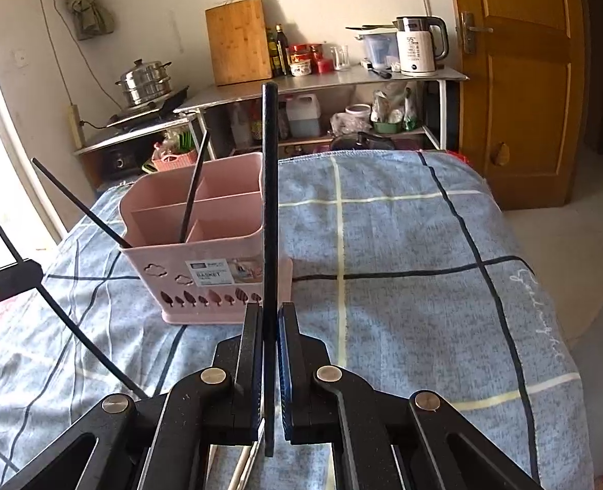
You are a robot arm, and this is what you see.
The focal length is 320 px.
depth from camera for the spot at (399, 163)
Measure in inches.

20.2 in

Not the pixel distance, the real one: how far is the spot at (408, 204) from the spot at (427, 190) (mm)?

52 mm

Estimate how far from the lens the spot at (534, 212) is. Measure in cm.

139.2 cm

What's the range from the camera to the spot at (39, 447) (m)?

0.191 m

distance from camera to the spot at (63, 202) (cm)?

122.9 cm

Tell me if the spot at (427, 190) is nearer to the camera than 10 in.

no

